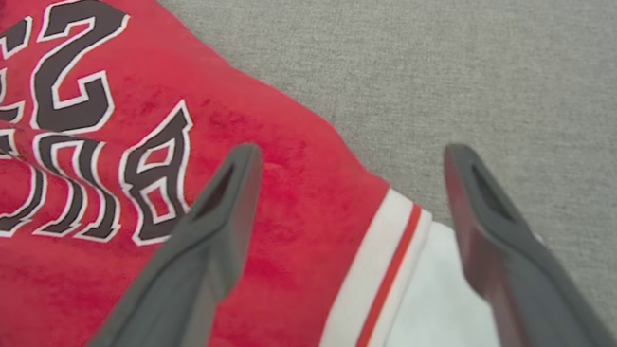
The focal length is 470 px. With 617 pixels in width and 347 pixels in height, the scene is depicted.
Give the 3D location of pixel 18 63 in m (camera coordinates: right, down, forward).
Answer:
(-0.138, -0.052, 0.225)

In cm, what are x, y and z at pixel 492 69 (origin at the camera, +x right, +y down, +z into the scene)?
(9.7, -5.5, 23.4)

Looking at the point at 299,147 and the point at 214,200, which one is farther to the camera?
the point at 299,147

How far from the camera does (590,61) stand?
234 mm

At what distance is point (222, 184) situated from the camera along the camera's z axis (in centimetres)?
9.6

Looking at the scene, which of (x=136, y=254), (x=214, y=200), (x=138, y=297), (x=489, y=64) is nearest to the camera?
(x=138, y=297)

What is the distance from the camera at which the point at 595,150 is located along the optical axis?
203 millimetres

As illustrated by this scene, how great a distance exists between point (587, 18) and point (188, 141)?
0.778 ft

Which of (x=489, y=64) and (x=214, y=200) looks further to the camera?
(x=489, y=64)

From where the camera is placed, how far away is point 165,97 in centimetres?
19.9

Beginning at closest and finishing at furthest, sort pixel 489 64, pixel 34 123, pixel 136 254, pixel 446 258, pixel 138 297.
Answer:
pixel 138 297, pixel 446 258, pixel 136 254, pixel 34 123, pixel 489 64

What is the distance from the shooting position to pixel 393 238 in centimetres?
16.6

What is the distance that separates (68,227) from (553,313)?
0.182m

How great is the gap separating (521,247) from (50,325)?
0.544 ft

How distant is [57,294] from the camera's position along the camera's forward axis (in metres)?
0.180

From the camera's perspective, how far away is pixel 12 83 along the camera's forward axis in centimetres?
22.4

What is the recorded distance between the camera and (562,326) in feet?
0.220

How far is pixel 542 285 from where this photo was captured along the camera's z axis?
0.073 m

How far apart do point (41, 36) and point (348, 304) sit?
19.3 cm

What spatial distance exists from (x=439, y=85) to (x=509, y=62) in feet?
0.145

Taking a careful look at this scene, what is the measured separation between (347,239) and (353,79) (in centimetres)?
9.9

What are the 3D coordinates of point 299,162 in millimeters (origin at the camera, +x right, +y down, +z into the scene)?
(-3, -5, 180)

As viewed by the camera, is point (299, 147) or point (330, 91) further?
point (330, 91)
